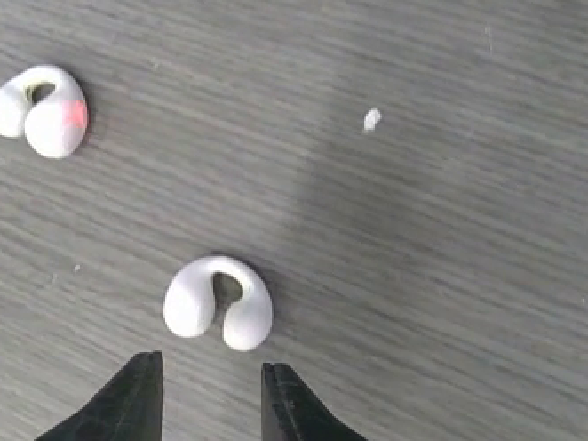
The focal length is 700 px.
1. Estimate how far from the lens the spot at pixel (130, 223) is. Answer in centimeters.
18.7 cm
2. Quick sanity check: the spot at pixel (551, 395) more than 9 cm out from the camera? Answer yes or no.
yes
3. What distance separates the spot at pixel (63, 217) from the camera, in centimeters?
19.3 cm
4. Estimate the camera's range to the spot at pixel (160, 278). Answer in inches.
7.4 in
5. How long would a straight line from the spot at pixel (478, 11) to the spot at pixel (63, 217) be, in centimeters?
11.8 cm
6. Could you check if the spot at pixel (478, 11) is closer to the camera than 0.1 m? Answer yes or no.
no
